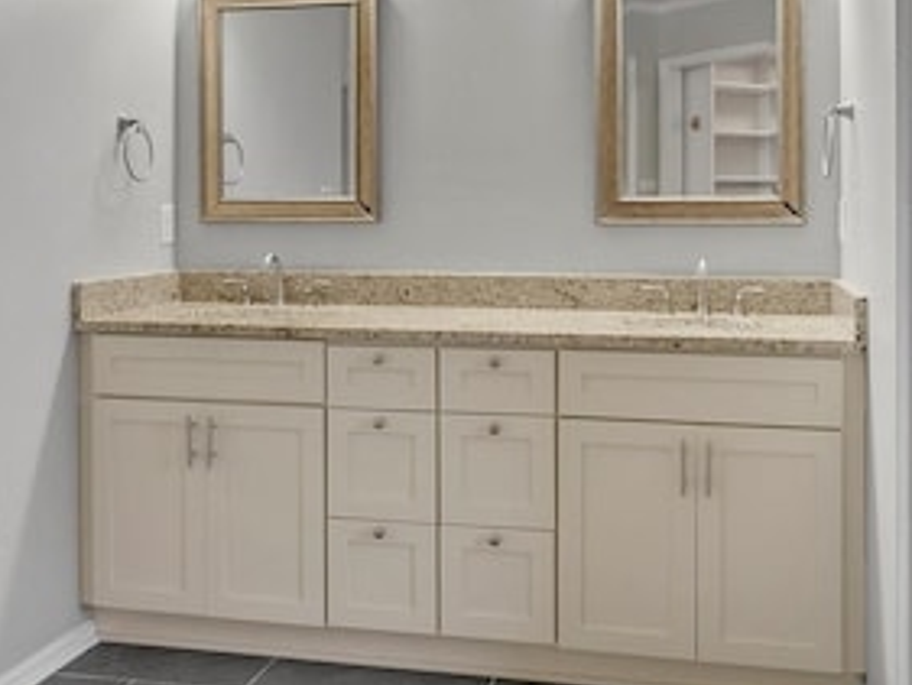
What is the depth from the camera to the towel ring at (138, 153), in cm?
324.8
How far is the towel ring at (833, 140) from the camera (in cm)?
303.9
